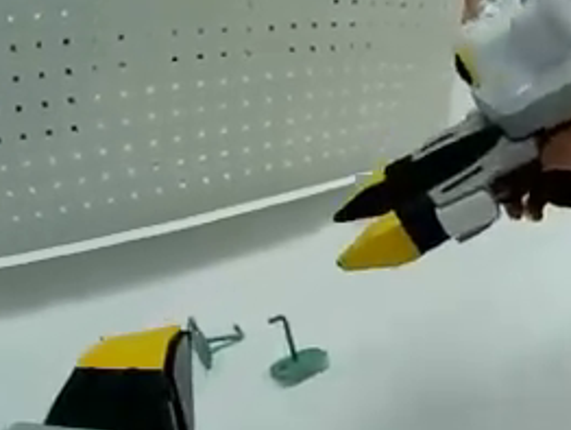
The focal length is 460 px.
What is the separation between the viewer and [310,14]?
0.456m

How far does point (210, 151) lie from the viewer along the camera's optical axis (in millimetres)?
479

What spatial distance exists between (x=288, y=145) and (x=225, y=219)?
0.111 meters

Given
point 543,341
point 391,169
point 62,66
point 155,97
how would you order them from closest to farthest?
1. point 391,169
2. point 543,341
3. point 62,66
4. point 155,97

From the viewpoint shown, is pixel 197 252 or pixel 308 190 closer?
pixel 197 252

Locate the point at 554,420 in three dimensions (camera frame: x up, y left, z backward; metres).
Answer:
(-0.160, -0.177, -0.269)

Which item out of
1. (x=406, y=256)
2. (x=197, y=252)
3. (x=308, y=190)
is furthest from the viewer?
(x=308, y=190)

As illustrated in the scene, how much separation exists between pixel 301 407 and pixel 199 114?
28.9cm

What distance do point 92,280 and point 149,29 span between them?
237mm

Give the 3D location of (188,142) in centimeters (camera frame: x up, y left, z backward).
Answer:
(6.9, 10.0, -46.1)

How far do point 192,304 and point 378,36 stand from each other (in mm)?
365

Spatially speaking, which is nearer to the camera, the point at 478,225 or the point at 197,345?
the point at 478,225

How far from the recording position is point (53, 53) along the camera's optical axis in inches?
13.91

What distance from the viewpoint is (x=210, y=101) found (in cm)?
45.1

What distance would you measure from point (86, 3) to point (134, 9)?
0.152ft

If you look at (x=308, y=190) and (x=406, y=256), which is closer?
(x=406, y=256)

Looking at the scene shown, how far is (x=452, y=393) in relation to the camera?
30.7cm

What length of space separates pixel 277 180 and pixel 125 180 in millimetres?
180

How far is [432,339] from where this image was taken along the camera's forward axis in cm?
35.8

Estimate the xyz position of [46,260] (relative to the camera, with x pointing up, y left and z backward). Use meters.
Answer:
(-0.059, 0.250, -0.434)

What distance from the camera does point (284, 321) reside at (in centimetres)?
33.5

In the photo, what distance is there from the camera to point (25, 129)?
0.372 m

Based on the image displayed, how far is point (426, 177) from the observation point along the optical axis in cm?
29.5
